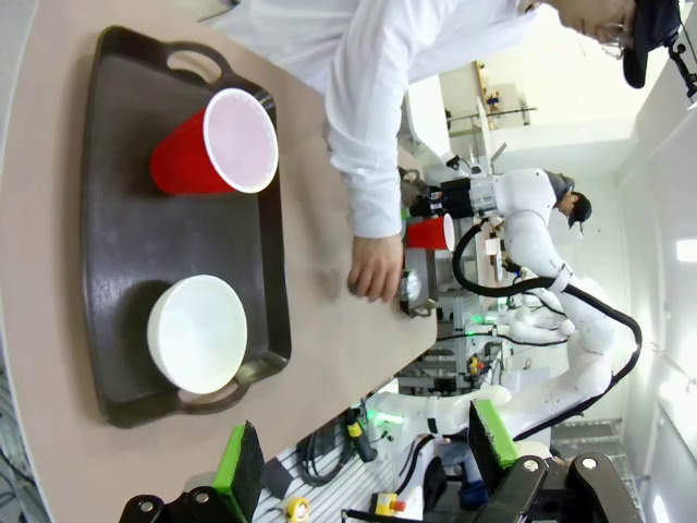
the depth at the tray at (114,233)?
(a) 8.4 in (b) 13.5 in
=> b
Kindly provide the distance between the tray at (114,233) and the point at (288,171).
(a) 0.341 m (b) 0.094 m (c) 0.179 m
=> a
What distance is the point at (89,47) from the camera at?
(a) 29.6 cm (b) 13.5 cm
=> a
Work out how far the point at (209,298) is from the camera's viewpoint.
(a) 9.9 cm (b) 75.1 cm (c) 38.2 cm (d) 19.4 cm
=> c
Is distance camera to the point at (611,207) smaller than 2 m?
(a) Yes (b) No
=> b
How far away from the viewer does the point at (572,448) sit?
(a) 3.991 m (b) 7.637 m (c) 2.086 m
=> a
